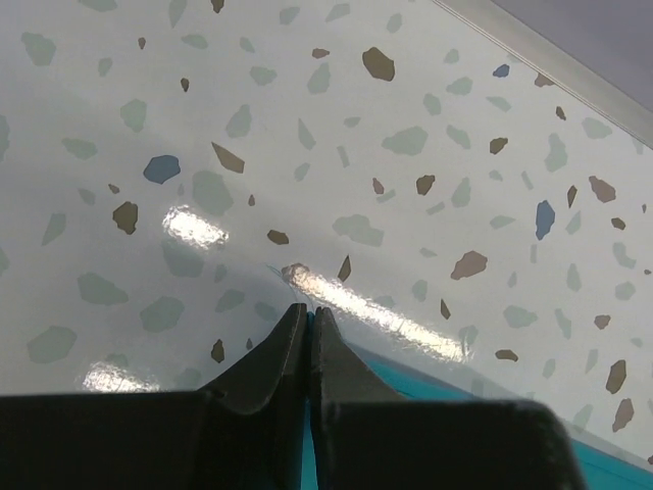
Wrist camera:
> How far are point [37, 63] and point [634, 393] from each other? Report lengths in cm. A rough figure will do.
Around 35 cm
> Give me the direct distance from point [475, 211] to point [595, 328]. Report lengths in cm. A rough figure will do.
Around 10 cm
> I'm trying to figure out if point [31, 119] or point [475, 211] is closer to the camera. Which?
Point [31, 119]
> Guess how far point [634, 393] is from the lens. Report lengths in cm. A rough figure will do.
Around 23 cm
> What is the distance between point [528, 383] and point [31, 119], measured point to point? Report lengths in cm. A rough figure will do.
Around 27 cm
